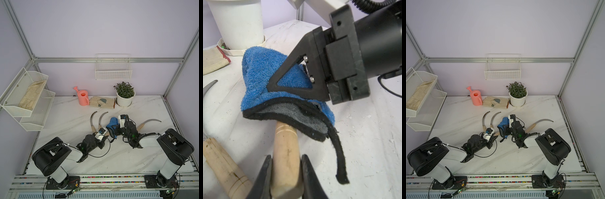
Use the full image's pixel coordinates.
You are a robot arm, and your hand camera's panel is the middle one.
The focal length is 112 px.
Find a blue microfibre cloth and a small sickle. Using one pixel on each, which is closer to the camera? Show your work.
Blue microfibre cloth: pixel (262, 74), depth ≈ 14.0 cm
Small sickle: pixel (285, 143), depth ≈ 9.1 cm
Comparison: 9.1 < 14.0
Closer to the camera: small sickle
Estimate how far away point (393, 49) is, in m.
0.090
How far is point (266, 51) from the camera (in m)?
0.144
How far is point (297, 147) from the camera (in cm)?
9.1
